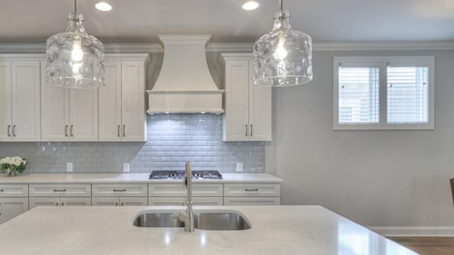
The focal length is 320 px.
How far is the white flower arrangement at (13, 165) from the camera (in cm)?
383.6
